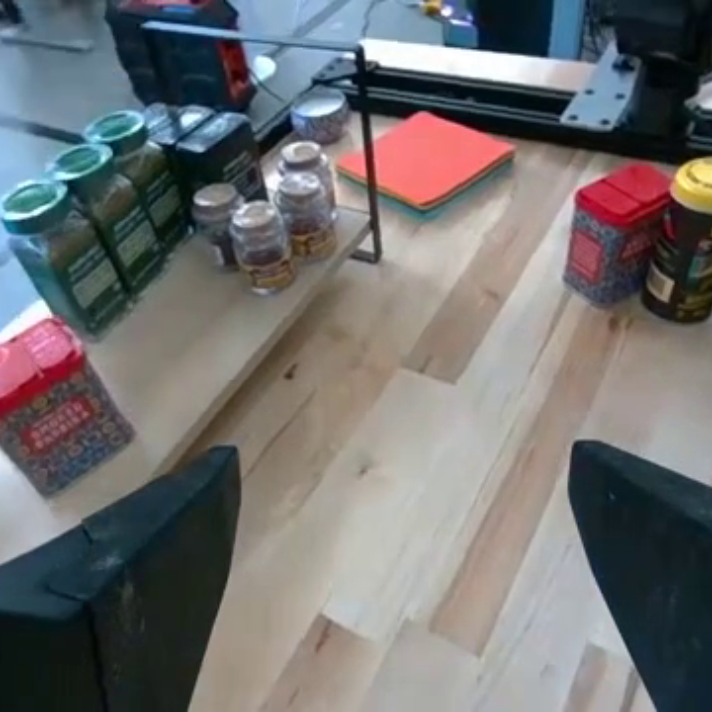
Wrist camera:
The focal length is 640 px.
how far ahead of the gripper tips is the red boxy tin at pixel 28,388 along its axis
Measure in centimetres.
~20.6 centimetres
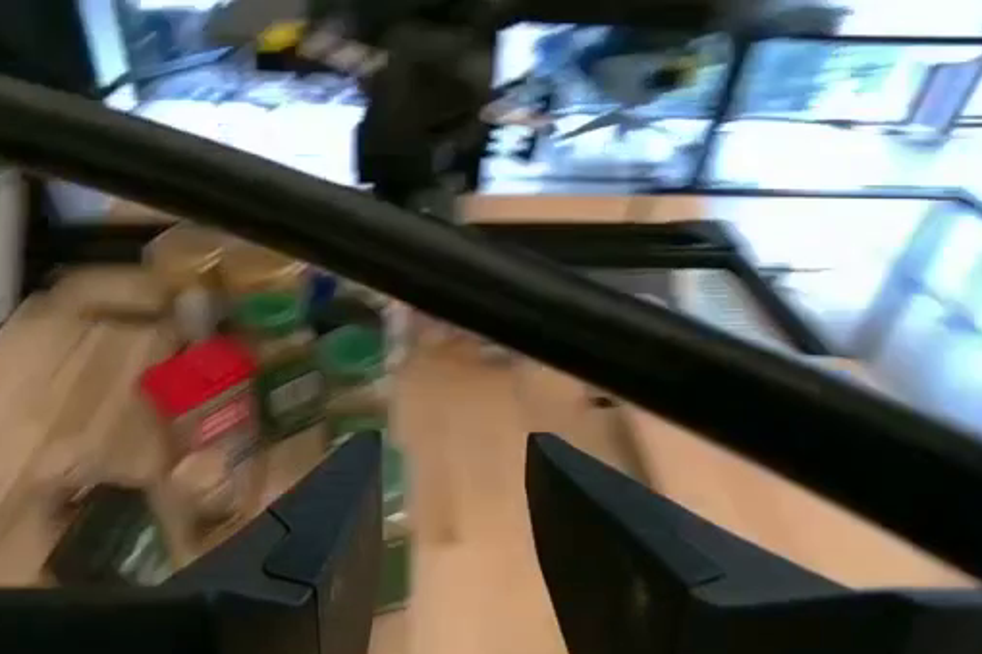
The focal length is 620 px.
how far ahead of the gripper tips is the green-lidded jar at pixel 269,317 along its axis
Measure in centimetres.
~29.3 centimetres
